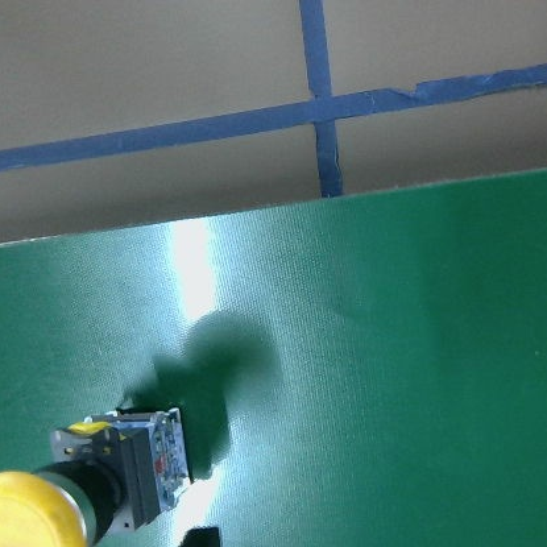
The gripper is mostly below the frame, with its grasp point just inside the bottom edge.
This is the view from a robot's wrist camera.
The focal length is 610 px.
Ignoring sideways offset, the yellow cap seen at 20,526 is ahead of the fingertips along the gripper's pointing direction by 1.7 cm.
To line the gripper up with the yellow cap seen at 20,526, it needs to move 11.1 cm left.
